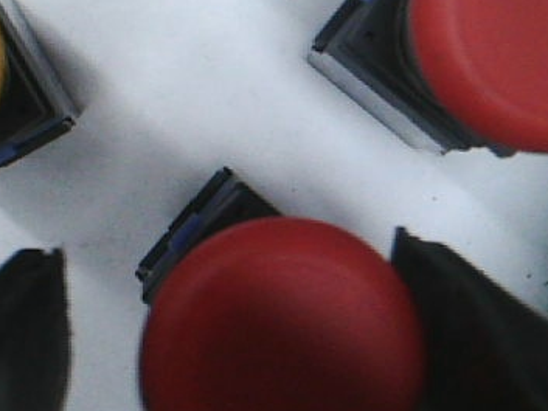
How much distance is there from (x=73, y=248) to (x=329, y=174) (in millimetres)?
61

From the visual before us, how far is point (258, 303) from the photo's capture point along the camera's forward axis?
10.1 cm

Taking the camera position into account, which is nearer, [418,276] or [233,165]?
[418,276]

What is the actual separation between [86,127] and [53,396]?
0.241 ft

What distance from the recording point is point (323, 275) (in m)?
0.101

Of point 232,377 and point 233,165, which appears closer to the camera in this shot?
point 232,377

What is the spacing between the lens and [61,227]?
171mm

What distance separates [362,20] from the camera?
0.137 meters

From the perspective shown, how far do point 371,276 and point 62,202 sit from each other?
9.1 centimetres

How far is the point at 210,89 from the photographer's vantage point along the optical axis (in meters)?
0.172

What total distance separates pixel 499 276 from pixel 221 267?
103 millimetres

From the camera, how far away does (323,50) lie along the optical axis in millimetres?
154

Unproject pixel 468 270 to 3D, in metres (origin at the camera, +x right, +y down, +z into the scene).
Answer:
(0.027, 0.009, 0.111)

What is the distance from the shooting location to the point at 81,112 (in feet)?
0.553

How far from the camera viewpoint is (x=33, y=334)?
0.102 metres

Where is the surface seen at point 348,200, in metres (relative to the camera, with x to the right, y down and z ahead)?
(0.017, -0.001, 0.179)

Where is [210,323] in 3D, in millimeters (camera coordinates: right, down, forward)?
(-8, 15, 101)

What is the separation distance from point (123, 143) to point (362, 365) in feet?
0.291

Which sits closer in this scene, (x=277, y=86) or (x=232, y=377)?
(x=232, y=377)

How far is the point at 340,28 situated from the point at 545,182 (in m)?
0.066

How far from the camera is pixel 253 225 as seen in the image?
10.4 centimetres
